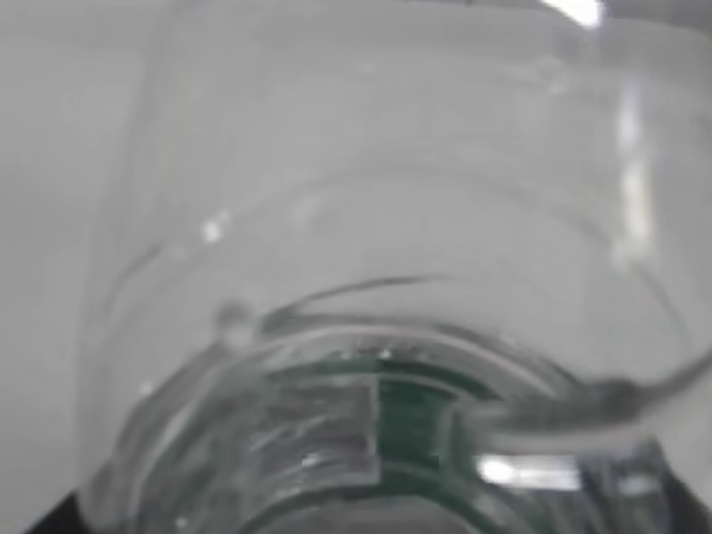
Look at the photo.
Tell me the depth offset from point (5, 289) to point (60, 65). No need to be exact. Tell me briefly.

Just about 0.16 m.

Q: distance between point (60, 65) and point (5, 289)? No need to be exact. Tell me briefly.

About 0.20 m apart.

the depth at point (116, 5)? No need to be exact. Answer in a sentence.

It's 0.52 m away.

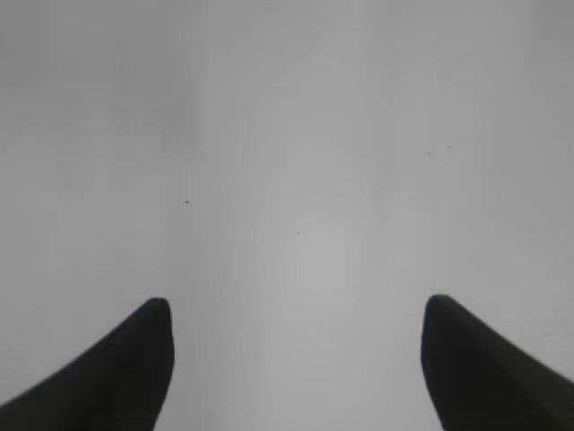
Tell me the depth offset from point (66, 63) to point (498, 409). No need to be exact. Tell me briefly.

Just about -0.17 m.

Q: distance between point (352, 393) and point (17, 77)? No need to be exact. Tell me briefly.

About 0.27 m apart.

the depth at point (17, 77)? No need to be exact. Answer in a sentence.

It's 0.25 m away.

